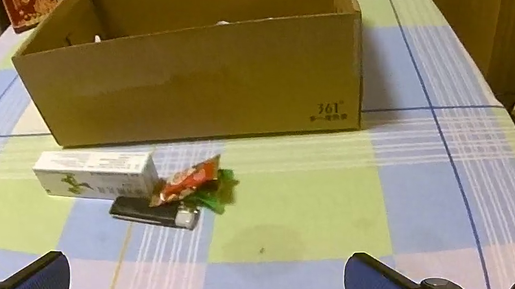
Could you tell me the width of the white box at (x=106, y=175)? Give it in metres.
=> 0.047 metres.
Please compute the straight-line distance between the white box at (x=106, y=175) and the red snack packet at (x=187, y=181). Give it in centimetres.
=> 7.8 centimetres.
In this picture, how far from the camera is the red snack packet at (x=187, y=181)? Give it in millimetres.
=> 368 millimetres.
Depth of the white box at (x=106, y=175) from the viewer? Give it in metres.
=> 0.384 metres.
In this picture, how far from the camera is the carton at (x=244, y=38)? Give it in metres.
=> 0.345 metres.
